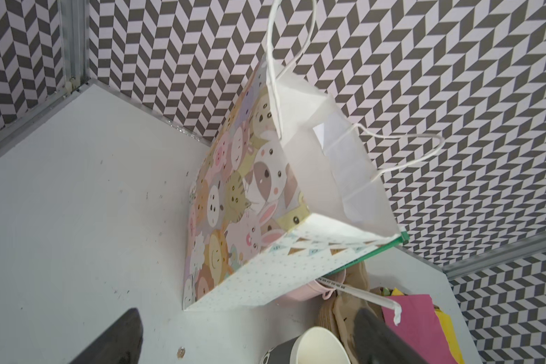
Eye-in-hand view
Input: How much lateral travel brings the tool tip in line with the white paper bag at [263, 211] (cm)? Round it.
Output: right: 2 cm
